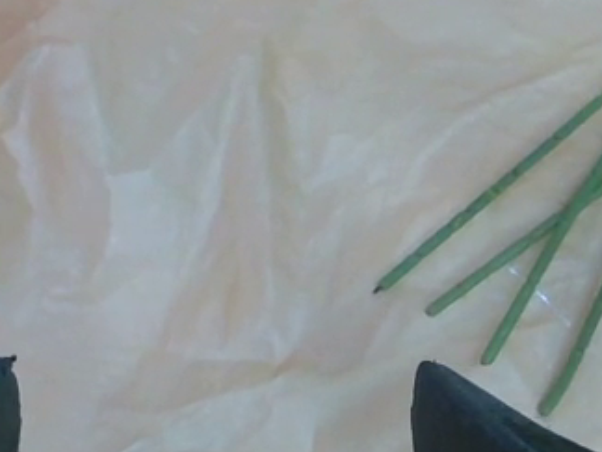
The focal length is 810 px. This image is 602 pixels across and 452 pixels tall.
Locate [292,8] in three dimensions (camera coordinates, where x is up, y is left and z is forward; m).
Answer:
(0.104, 0.005, 0.397)

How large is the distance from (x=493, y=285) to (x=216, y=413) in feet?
0.430

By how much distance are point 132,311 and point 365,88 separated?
149 mm

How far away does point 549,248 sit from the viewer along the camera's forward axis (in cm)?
34.3

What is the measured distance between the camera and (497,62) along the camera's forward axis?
0.374 meters

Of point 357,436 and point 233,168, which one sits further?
point 233,168

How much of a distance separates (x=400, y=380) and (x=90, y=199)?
158mm

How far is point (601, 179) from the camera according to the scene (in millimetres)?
348

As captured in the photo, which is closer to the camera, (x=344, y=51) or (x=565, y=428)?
(x=565, y=428)

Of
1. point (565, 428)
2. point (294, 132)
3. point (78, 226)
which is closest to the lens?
point (565, 428)

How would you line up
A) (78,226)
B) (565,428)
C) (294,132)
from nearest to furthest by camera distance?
(565,428) < (78,226) < (294,132)

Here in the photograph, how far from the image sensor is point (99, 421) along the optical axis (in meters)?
0.356

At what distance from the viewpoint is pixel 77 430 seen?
14.02 inches

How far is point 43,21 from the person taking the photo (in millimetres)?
362

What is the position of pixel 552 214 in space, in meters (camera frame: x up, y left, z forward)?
(0.004, -0.105, 0.351)

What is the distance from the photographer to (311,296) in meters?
0.357

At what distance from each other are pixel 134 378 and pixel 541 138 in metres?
0.208

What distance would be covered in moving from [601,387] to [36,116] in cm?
26.6

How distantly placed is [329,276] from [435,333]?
52 mm

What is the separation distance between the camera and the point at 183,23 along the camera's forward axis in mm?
378

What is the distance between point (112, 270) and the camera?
363 mm

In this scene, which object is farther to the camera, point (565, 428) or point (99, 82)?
point (99, 82)

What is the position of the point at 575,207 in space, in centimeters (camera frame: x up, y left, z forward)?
(0.7, -11.2, 34.6)
